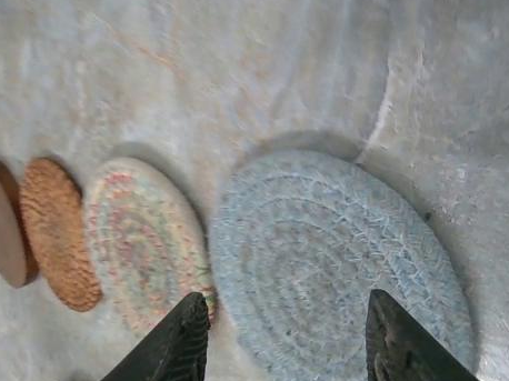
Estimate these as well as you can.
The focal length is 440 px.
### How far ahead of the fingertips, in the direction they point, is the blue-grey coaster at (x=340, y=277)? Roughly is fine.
Still 4 cm.

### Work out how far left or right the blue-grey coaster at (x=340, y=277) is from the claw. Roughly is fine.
It comes to 2 cm right.

